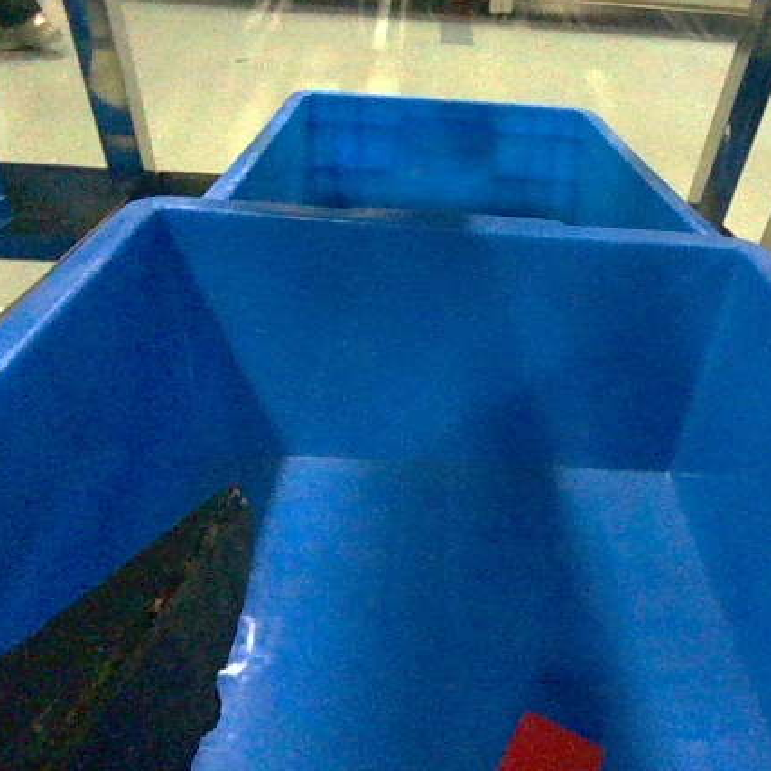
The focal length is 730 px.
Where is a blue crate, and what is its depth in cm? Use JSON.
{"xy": [334, 148], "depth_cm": 79.2}
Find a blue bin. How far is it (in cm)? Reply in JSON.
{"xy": [519, 445], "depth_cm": 48.2}
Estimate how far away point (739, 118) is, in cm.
80.3
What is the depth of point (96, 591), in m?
0.077
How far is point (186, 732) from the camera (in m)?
0.083
